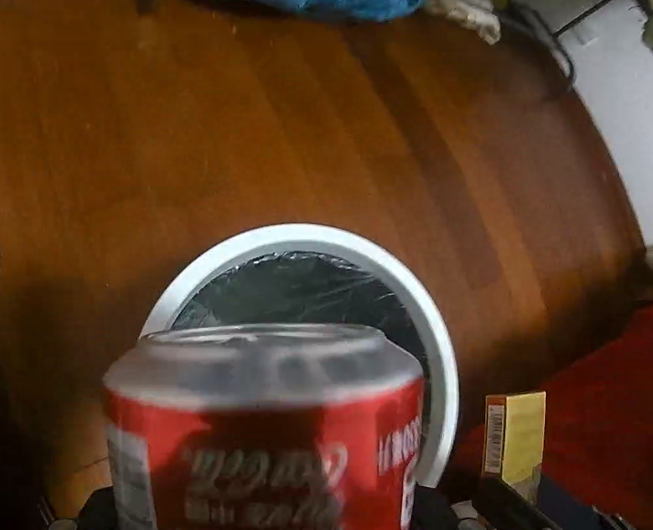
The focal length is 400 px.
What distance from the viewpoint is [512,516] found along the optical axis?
0.134 meters

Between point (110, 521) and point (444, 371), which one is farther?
point (444, 371)

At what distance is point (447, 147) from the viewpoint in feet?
2.650

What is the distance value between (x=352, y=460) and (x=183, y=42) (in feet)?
2.434

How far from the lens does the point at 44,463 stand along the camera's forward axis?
347mm

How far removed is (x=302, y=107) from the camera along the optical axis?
66.5cm

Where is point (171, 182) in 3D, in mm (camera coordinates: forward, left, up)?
(525, 211, 124)

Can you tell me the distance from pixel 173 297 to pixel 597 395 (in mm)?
616

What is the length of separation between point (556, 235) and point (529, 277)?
0.720 feet

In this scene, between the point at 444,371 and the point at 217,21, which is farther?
the point at 217,21

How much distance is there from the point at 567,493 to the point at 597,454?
30.9 centimetres

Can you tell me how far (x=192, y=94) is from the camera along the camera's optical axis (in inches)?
22.86

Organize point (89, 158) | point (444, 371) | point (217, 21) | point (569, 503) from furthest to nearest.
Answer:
point (217, 21)
point (89, 158)
point (444, 371)
point (569, 503)

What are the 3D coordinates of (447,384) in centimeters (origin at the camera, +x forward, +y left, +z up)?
(30.0, -10.0, -9.1)

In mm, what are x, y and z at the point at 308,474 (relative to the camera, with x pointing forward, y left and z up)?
(58, 2, -33)

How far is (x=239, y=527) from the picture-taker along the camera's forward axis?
54mm

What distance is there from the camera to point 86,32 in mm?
534

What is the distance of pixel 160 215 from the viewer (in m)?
0.505

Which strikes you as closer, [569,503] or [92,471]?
[569,503]

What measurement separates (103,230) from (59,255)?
68mm

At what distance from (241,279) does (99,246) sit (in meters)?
0.293

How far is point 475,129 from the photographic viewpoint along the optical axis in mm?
885

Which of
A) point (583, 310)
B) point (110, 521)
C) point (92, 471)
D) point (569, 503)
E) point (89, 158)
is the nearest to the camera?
point (110, 521)
